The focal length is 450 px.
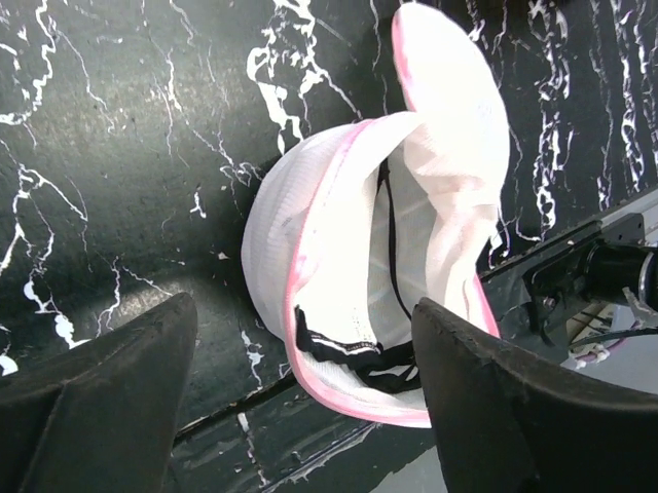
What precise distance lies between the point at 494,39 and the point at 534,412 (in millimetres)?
387

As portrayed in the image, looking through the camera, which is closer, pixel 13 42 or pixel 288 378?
pixel 13 42

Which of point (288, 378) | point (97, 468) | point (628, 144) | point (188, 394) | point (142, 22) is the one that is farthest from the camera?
point (628, 144)

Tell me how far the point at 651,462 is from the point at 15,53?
0.282 metres

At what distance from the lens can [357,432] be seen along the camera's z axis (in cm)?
34.9

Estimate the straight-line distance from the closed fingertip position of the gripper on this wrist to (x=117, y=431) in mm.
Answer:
74

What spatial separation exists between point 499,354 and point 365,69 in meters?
0.272

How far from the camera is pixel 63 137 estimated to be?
0.229 meters

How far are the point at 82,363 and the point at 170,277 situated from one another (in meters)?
0.186

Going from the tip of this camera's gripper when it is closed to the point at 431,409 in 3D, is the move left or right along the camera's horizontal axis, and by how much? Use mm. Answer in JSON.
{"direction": "right", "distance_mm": 37}

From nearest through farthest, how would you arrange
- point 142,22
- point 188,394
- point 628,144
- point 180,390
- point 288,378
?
point 180,390
point 142,22
point 188,394
point 288,378
point 628,144

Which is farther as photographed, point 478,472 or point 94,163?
point 94,163

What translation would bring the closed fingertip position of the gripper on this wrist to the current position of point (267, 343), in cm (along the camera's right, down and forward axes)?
(-3.3, 4.7, 15.2)

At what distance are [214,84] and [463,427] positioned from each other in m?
0.239

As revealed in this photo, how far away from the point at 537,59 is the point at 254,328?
13.76 inches

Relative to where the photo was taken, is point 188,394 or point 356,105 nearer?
point 188,394

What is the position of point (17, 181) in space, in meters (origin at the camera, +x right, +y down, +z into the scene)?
(-0.161, -0.034, 0.221)

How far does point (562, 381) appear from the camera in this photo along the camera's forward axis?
0.078m

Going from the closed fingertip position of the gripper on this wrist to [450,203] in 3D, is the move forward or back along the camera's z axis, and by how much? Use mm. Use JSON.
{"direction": "forward", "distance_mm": 113}

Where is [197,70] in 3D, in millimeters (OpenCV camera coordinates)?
(-78, -105, 261)

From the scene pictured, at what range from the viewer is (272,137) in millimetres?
290

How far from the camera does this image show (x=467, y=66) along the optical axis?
33.6 cm

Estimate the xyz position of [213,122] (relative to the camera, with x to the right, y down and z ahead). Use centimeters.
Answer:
(-7.1, -7.6, 26.9)

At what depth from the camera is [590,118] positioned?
46.3 centimetres

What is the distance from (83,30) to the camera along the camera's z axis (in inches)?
9.04

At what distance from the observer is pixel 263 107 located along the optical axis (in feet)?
0.934

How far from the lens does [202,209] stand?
0.887 ft
